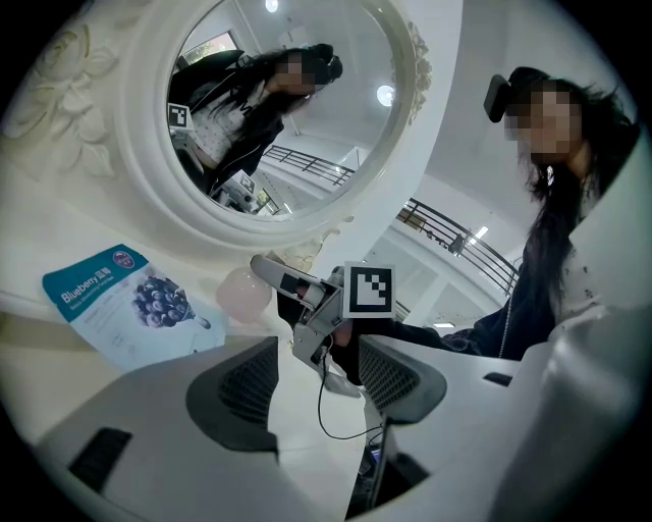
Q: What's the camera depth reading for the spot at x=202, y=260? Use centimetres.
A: Its depth is about 19.1 centimeters.
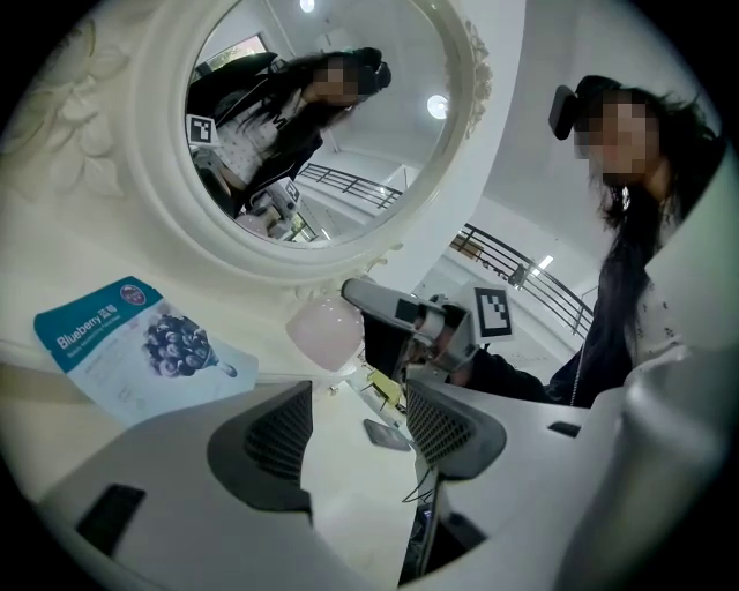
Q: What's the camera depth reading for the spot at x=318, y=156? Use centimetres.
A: Its depth is about 472.2 centimeters.
